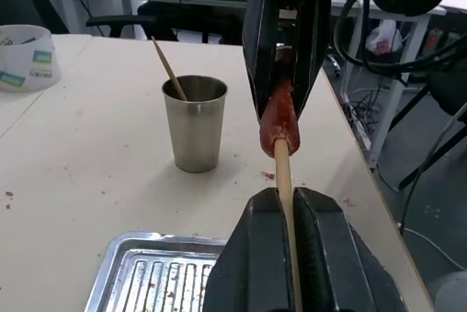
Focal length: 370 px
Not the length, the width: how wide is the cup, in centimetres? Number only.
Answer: 5.0
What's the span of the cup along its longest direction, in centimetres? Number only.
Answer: 10.1
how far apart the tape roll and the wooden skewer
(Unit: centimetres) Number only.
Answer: 54.4
